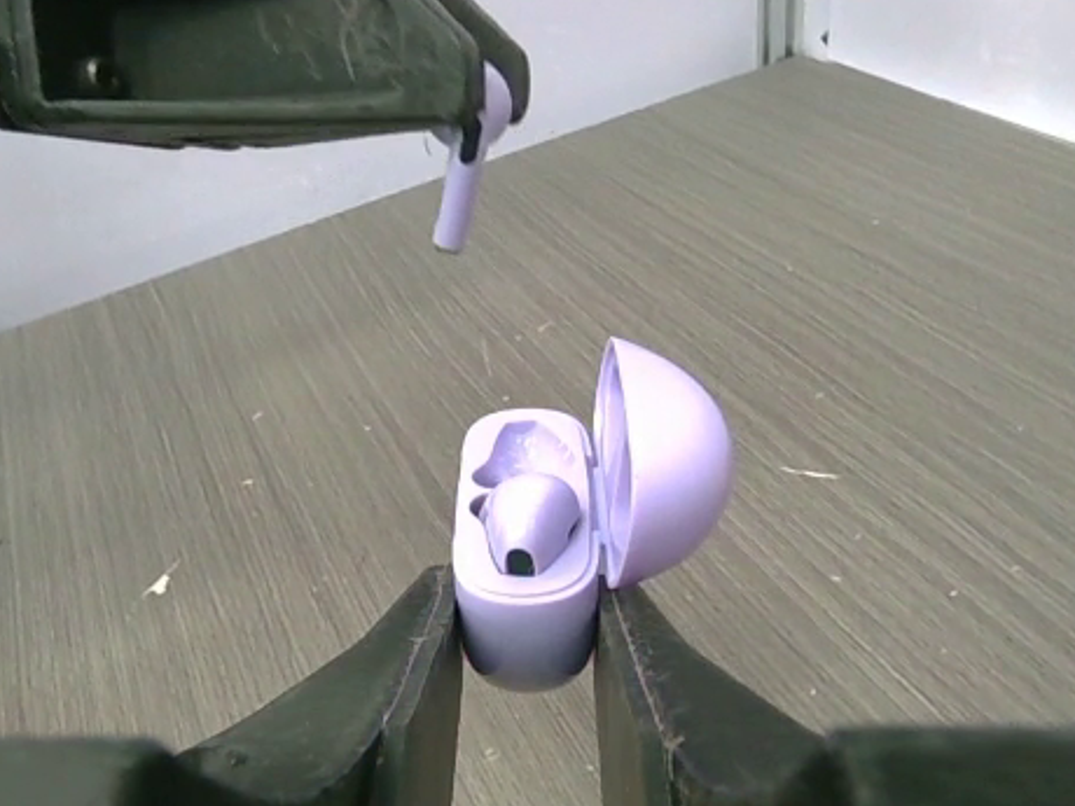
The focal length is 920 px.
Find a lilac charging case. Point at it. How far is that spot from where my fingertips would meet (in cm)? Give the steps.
Where the fingertips would meet: at (528, 590), depth: about 14.9 cm
Lilac charging case: at (650, 487), depth: about 12.0 cm
Forward = object depth - fingertip depth = 12.0 - 14.9 = -2.9 cm
Right of the fingertips: about 1.6 cm
Down from the fingertips: about -1.7 cm
Distance = sqrt(forward^2 + right^2 + down^2) = sqrt((-2.9)^2 + 1.6^2 + (-1.7)^2) = 3.7 cm
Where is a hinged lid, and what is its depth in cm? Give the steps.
Pixel: (660, 428)
Edges: (655, 355), (672, 566)
Size in the image = sqrt((672 - 655)^2 + (566 - 355)^2) = 212 px
True size: about 3.1 cm
Depth = focal length * true size / size in the image = 920 * 3.1 / 212 = 13.5 cm
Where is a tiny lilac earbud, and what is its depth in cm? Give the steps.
Pixel: (531, 515)
Edges: (488, 537), (580, 508)
Size in the image = sqrt((580 - 488)^2 + (537 - 508)^2) = 96 px
True size: about 1.4 cm
Depth = focal length * true size / size in the image = 920 * 1.4 / 96 = 13.4 cm
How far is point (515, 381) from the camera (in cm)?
48.4
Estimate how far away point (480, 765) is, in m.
0.32
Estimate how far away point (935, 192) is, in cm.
56.6
